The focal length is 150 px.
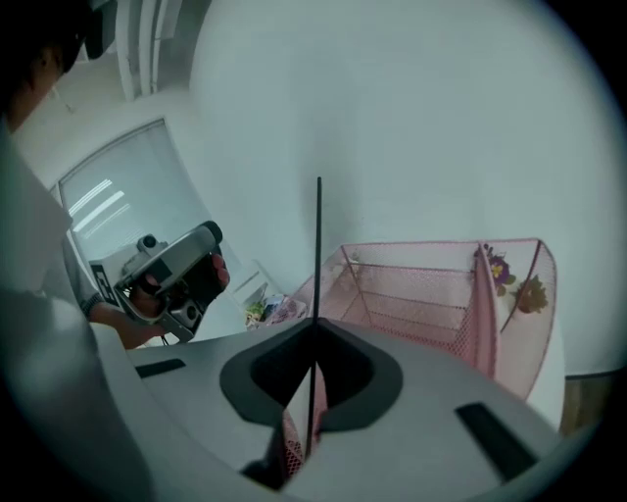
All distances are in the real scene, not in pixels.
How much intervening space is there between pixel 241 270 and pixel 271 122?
3.259 feet

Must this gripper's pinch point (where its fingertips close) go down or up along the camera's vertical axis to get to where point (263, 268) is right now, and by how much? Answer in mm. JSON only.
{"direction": "down", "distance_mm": 109}

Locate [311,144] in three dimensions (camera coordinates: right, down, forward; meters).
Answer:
(-0.011, -0.367, 0.464)

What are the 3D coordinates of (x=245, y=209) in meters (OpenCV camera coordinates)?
(-0.439, -0.247, 0.881)

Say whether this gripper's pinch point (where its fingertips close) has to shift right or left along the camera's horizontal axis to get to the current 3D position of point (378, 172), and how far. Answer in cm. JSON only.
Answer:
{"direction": "right", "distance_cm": 19.7}

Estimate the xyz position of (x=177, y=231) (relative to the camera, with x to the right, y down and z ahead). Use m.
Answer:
(-1.007, -0.119, 0.862)

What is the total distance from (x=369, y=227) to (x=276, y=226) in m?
0.506

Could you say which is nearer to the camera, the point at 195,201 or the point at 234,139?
the point at 234,139

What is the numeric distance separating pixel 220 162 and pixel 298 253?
75.9 centimetres

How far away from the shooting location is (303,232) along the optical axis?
708mm

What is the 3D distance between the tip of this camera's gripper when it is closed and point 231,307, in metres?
1.204

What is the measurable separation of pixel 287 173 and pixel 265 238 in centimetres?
47.4

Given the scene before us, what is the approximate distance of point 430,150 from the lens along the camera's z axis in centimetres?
27.1

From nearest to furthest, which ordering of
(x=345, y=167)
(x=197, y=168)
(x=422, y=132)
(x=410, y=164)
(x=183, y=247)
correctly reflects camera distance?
1. (x=183, y=247)
2. (x=422, y=132)
3. (x=410, y=164)
4. (x=345, y=167)
5. (x=197, y=168)

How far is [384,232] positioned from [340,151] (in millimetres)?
303

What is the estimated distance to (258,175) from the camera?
2.190 ft

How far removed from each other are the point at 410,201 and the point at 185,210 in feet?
4.464

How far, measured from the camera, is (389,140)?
1.049 feet

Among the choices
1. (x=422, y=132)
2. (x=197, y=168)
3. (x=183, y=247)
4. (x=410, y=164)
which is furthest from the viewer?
(x=197, y=168)

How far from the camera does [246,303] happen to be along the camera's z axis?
3.470 ft

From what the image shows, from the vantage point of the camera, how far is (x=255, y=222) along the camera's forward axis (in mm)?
896

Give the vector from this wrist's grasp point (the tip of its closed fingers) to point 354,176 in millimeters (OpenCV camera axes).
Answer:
(136, -283, 337)

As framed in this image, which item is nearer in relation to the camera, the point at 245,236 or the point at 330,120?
the point at 330,120

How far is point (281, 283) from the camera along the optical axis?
1110 millimetres

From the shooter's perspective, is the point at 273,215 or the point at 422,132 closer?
the point at 422,132

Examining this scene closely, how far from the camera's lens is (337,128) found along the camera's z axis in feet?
1.251

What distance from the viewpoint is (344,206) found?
52.1 centimetres
